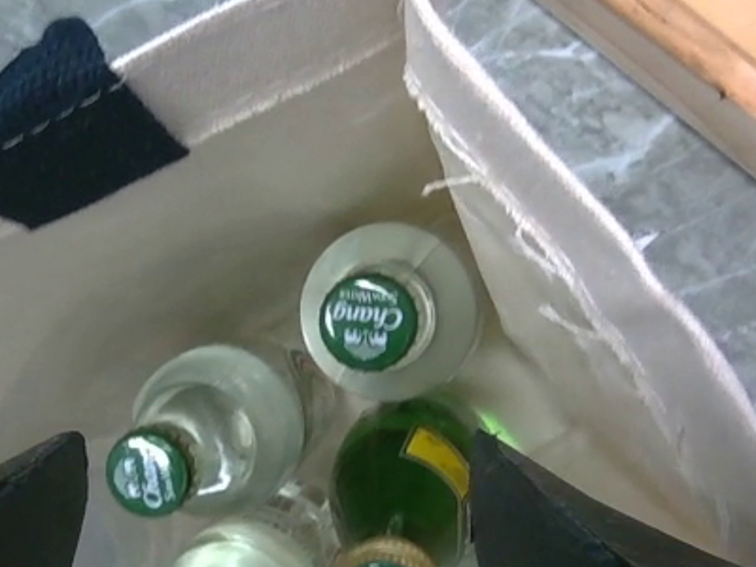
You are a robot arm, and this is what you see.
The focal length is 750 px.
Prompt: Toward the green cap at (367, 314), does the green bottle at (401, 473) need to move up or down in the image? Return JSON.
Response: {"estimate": "up"}

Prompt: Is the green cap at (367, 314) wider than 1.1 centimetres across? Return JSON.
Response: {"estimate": true}

